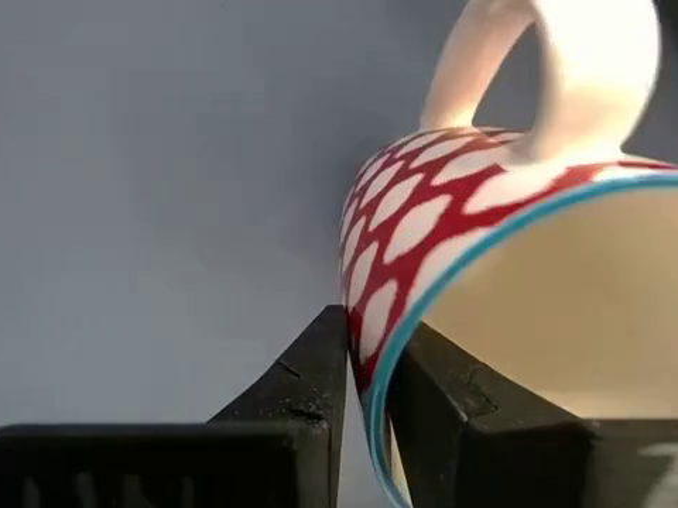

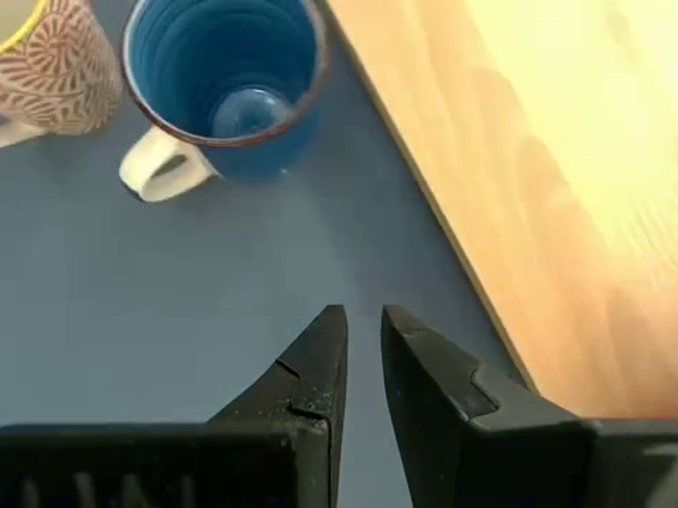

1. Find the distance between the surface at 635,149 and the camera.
Roughly 0.257 meters.
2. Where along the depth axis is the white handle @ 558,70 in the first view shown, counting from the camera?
Its depth is about 0.074 meters.
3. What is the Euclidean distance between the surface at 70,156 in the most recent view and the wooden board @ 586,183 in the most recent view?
Just about 0.304 meters.
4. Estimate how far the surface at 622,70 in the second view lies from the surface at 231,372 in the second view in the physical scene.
~0.285 meters
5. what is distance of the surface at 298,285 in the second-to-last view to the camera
It's 0.182 meters away.
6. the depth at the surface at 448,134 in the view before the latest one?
Approximately 0.115 meters.
